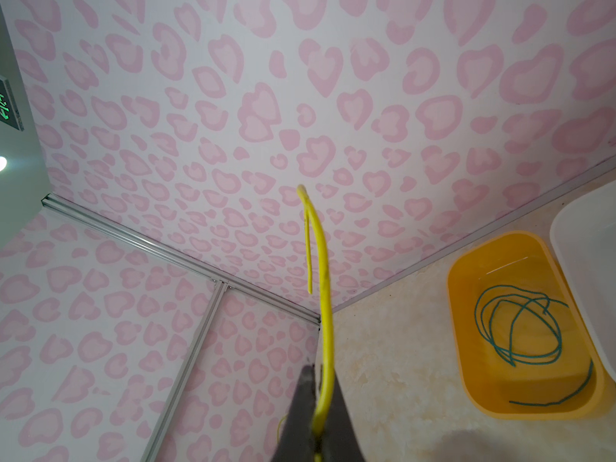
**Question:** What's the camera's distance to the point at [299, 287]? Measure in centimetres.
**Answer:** around 92.5 cm

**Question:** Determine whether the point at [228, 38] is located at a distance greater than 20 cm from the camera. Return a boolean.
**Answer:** true

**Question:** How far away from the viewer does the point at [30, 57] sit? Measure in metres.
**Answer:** around 0.507 m

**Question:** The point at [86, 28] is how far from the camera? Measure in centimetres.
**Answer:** around 45.1 cm

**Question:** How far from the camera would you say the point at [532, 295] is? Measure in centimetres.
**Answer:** around 39.9 cm

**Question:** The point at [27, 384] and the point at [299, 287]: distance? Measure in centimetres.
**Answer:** around 71.4 cm

